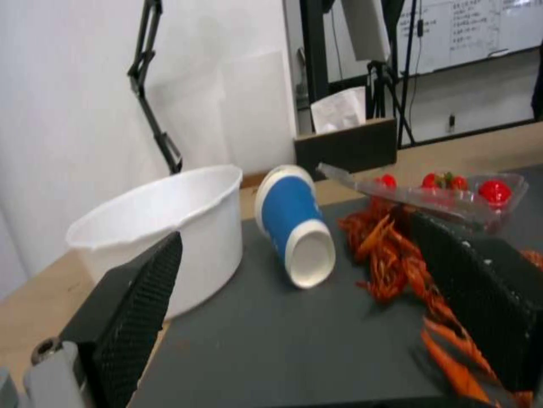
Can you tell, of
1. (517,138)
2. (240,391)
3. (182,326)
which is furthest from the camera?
(517,138)

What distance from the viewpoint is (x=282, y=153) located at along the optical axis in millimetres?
705

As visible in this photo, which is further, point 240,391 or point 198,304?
point 198,304

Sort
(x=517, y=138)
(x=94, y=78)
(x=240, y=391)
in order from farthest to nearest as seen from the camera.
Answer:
1. (x=94, y=78)
2. (x=517, y=138)
3. (x=240, y=391)

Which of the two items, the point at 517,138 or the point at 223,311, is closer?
the point at 223,311

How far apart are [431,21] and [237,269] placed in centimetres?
259.5

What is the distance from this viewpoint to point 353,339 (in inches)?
9.63

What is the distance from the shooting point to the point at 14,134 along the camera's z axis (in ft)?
2.568

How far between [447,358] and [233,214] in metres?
0.242

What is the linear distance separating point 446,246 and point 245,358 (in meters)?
0.201

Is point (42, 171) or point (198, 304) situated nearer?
point (198, 304)

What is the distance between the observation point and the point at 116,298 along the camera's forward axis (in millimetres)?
79

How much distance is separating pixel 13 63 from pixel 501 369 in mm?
1050

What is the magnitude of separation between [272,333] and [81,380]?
22.2 centimetres

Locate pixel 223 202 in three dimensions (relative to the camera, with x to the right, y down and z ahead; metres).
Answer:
(-0.054, -0.004, 0.318)

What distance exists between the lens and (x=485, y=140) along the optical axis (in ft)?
2.078

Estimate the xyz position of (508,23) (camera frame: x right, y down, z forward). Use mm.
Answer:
(1931, -1114, 2201)

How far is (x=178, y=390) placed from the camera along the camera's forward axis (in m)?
0.238

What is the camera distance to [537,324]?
0.213ft

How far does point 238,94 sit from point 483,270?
25.44 inches

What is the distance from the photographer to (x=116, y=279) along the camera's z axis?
0.086m

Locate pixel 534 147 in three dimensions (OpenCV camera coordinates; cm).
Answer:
(51.8, -8.7, 53.0)

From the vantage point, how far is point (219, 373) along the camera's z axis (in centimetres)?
24.4
